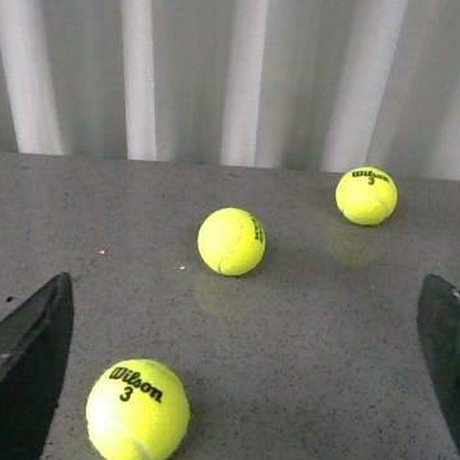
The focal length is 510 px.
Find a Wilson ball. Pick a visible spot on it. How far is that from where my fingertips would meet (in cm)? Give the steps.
Where the fingertips would meet: pixel (238, 295), depth: about 10.2 cm
Wilson ball: pixel (137, 413), depth: about 31.3 cm
Ahead = object depth - fingertip depth = 31.3 - 10.2 = 21.1 cm
Right of the fingertips: about -4.4 cm
Down from the fingertips: about 11.9 cm
Total distance = sqrt(ahead^2 + right^2 + down^2) = sqrt(21.1^2 + (-4.4)^2 + 11.9^2) = 24.6 cm
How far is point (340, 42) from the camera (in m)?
0.632
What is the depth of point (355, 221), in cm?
59.7
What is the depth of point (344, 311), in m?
0.478
